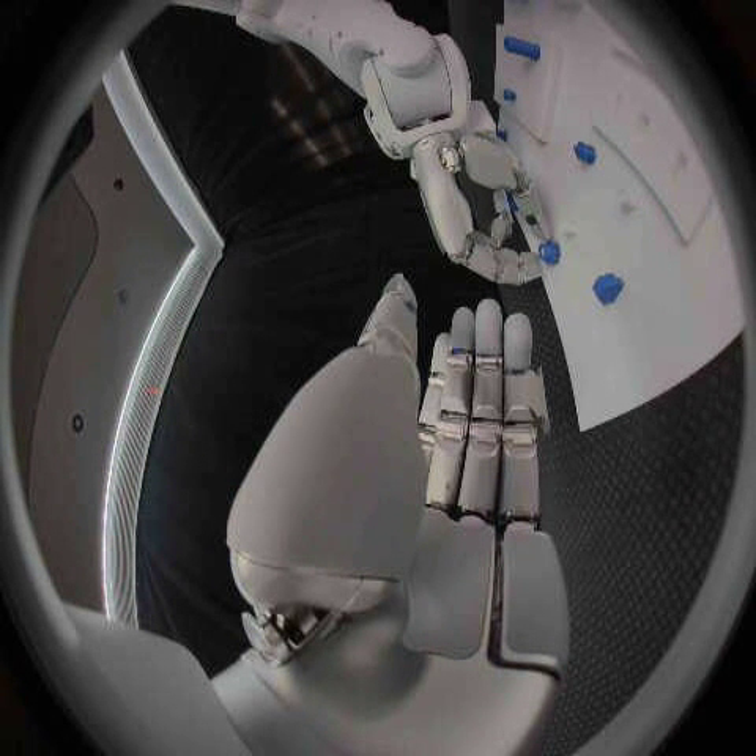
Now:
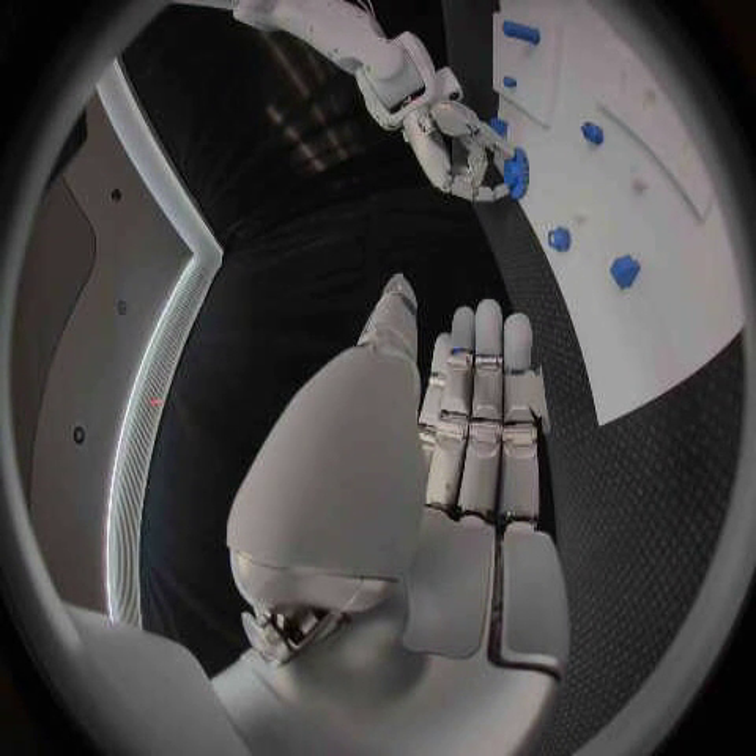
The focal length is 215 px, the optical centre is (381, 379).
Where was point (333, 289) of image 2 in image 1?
[332, 285]
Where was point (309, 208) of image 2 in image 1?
[311, 204]
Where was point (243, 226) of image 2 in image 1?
[244, 218]
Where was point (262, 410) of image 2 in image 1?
[260, 402]
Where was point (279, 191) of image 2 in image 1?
[281, 185]
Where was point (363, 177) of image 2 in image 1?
[365, 175]
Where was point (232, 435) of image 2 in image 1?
[230, 426]
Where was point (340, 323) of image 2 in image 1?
[339, 320]
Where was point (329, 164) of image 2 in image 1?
[333, 160]
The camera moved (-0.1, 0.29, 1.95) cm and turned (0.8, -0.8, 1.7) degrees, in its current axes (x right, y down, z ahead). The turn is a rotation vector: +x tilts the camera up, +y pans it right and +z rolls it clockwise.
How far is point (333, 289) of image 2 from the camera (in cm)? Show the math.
Same point in image 1: (332, 285)
Lens distortion: too large to triangulate
Depth by eye ≈ 94.2 cm
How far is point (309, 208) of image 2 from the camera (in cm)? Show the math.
Same point in image 1: (311, 204)
Lens distortion: too large to triangulate
Depth by eye ≈ 129.1 cm
